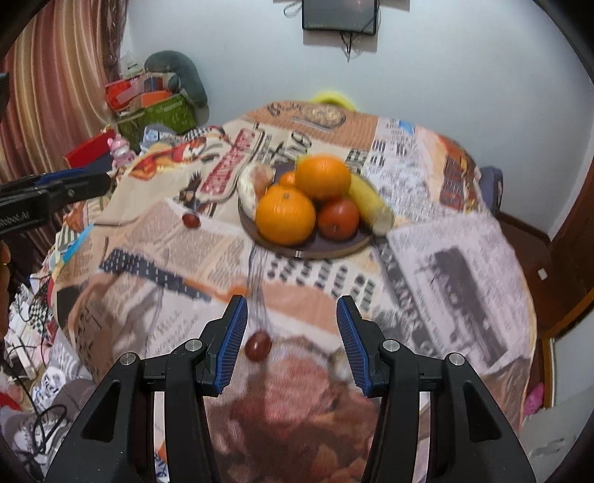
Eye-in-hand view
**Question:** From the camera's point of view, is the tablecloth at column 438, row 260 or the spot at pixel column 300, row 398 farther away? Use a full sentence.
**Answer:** Given the spot at pixel column 300, row 398 and the tablecloth at column 438, row 260, the farther one from the lens is the tablecloth at column 438, row 260.

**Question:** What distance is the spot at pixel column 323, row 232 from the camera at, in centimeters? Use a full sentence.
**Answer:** Along the camera's viewing axis, the spot at pixel column 323, row 232 is 26.4 cm out.

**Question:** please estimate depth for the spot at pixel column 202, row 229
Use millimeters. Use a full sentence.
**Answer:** The range from the camera to the spot at pixel column 202, row 229 is 289 mm.

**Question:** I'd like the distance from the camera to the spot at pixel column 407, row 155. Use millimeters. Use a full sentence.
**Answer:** The camera sees the spot at pixel column 407, row 155 at a depth of 437 mm.

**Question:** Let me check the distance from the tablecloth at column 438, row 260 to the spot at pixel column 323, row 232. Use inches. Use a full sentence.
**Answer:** The tablecloth at column 438, row 260 and the spot at pixel column 323, row 232 sit about 6.3 in from each other.

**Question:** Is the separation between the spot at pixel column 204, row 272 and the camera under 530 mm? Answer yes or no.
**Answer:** Yes.

